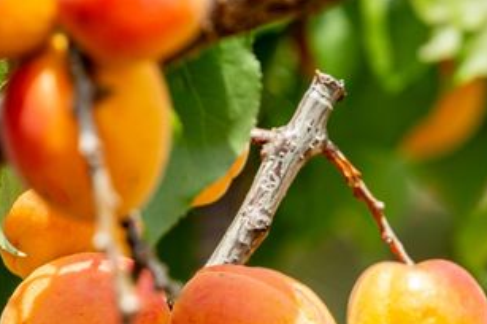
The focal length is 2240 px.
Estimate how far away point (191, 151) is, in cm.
57.8
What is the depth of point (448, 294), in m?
0.684
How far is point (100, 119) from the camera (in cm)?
50.0
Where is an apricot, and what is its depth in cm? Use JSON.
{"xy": [57, 131], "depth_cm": 49.8}
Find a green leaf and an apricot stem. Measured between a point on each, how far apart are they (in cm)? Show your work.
Green leaf: at (205, 126), depth ≈ 57.9 cm
Apricot stem: at (367, 199), depth ≈ 69.2 cm
Gap across the image ≈ 5.5 cm
Depth gap = 69.2 − 57.9 = 11.3 cm
Straight-line distance = √(gap across the image² + depth gap²) = √(5.5² + 11.3²) = 12.6 cm
